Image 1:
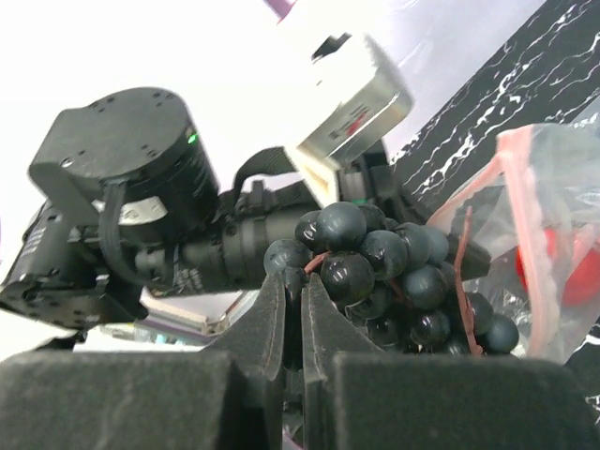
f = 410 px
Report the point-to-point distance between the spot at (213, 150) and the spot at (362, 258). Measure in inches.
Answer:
20.3 inches
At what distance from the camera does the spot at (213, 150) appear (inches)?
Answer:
24.4 inches
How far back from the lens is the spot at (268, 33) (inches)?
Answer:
21.1 inches
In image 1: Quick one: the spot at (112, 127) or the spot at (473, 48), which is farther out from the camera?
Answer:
The spot at (473, 48)
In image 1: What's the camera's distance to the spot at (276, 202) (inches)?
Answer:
8.5 inches
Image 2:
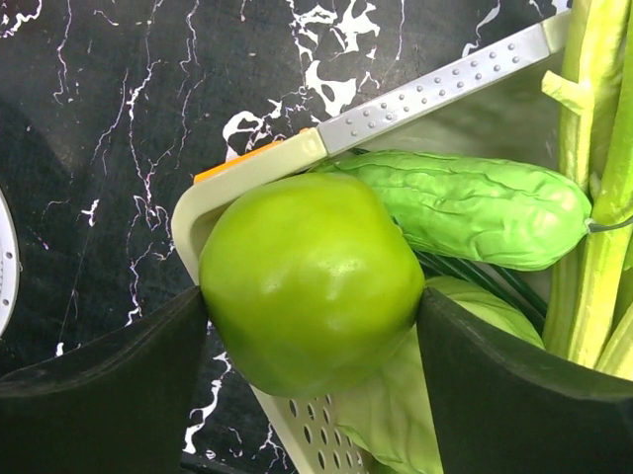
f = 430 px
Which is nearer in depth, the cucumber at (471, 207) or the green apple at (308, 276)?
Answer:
The green apple
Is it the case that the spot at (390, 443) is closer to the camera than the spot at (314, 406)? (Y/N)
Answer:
Y
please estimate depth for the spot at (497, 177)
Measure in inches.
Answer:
6.0 inches
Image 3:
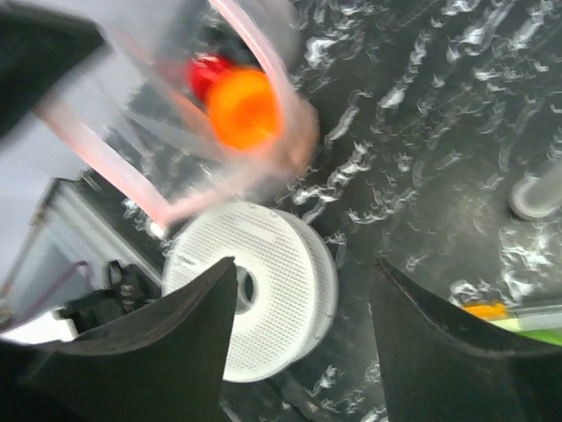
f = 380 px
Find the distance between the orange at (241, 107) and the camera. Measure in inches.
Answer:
14.4 inches
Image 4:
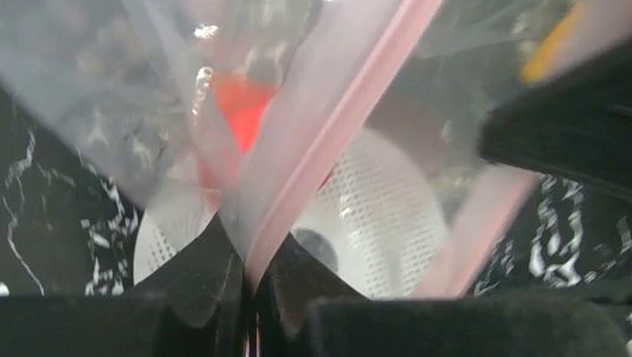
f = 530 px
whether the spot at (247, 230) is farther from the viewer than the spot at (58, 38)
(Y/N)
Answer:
N
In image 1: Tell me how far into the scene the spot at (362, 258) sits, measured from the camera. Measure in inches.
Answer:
5.7 inches
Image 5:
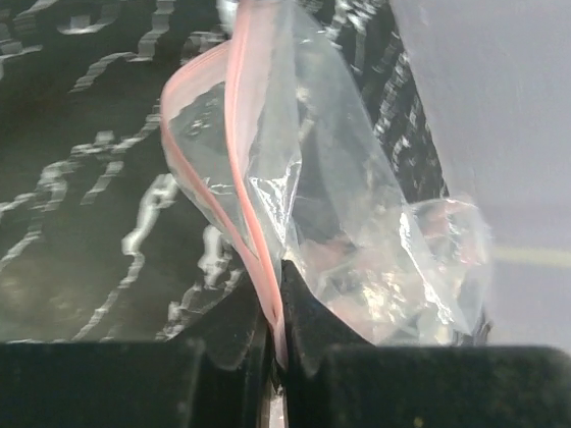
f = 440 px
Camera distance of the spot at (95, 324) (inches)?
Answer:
8.0 inches
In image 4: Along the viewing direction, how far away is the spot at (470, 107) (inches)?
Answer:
16.9 inches
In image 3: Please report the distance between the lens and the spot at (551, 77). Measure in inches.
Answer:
14.5 inches
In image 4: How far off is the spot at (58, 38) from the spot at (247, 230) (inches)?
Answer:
12.0 inches
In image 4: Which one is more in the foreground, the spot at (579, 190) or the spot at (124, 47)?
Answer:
The spot at (124, 47)
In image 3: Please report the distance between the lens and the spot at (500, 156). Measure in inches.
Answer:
15.1 inches
